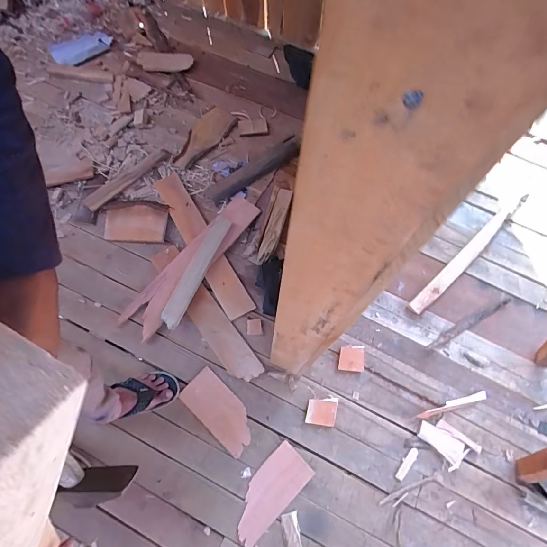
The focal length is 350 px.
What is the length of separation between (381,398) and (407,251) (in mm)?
902

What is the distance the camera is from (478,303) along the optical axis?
1.172 metres

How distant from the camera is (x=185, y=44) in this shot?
1.709m

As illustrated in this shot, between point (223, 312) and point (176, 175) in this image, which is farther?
point (176, 175)

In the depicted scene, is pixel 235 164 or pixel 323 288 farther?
pixel 235 164

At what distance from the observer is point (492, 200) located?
1.303 meters

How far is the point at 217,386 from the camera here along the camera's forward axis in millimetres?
1032

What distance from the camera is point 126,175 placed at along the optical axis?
1.365 meters

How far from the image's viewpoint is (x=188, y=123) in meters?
1.437

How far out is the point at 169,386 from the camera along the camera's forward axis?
40.43 inches

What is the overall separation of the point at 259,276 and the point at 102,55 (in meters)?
1.401

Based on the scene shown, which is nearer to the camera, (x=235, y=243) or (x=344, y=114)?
(x=344, y=114)

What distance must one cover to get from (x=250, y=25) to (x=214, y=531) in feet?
6.648

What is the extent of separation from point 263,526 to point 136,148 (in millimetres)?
1363

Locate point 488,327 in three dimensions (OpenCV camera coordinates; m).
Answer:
(0.704, 0.177, 1.140)

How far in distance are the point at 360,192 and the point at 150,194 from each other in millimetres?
1230

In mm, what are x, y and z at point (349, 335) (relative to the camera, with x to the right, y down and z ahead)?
(240, 195, 1100)

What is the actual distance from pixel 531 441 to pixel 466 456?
0.702 ft

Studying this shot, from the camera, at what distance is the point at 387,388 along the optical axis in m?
1.047

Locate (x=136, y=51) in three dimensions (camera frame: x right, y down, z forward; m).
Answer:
(-0.640, -1.036, 1.627)

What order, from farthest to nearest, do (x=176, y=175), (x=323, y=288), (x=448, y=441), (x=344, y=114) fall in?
1. (x=176, y=175)
2. (x=448, y=441)
3. (x=323, y=288)
4. (x=344, y=114)

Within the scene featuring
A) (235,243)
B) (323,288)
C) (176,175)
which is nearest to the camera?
(323,288)

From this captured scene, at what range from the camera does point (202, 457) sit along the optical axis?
37.81 inches
